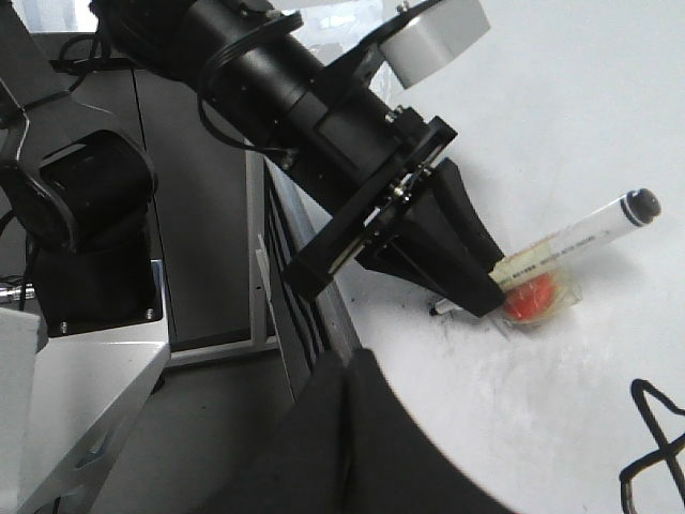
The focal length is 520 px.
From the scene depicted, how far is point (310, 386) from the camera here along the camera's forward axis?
0.319ft

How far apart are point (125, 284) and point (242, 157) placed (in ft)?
2.142

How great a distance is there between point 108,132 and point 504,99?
30.7 cm

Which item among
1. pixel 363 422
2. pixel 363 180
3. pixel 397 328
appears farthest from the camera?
pixel 397 328

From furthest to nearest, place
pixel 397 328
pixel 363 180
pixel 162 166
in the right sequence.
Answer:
pixel 162 166
pixel 397 328
pixel 363 180

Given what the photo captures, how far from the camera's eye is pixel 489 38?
39.8 centimetres

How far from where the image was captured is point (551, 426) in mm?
244

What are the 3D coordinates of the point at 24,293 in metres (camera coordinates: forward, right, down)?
(0.436, -0.266, 0.040)

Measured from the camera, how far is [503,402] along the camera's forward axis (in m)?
0.265

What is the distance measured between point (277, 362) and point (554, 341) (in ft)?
4.201

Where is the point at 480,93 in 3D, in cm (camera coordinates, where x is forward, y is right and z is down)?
(37.7, 9.5, -10.9)

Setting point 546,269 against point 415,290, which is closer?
point 546,269

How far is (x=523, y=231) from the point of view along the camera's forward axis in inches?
11.79

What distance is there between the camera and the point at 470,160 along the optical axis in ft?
1.161

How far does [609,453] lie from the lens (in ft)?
0.736

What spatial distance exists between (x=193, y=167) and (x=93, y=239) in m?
0.686

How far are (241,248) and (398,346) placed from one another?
95.0 centimetres

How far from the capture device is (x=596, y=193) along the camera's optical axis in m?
0.279

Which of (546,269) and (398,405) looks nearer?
(398,405)

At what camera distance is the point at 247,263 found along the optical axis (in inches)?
49.80

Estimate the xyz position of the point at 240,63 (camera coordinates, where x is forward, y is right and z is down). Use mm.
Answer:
(248, -50, -86)

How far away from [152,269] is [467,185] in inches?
13.56

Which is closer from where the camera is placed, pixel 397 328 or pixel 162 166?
pixel 397 328
